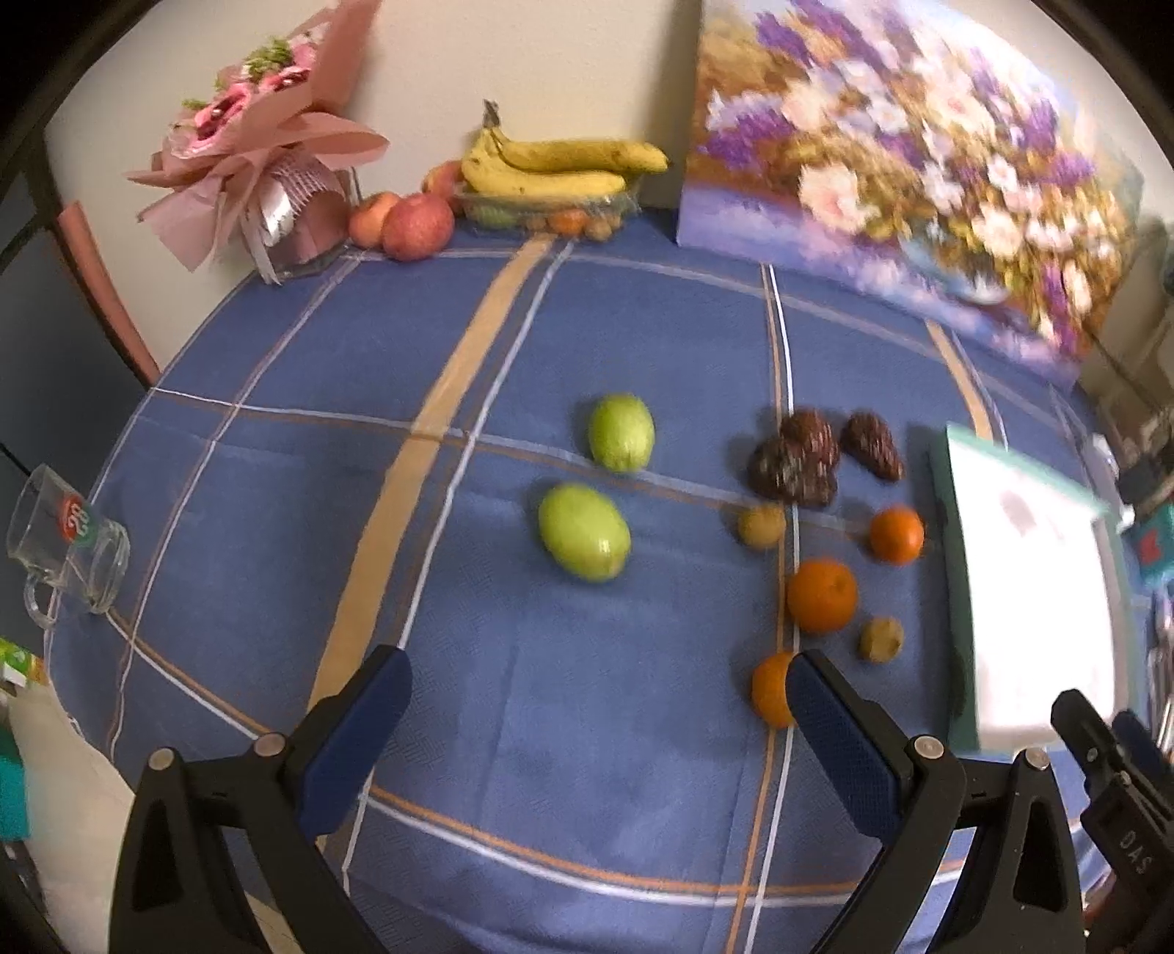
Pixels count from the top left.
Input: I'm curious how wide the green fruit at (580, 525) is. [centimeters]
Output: 5.2 cm
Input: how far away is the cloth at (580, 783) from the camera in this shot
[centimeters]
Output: 18.2 cm
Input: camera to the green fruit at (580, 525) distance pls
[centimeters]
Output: 21.1 cm
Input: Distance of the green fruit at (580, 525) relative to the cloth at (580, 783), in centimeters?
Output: 12.3 cm
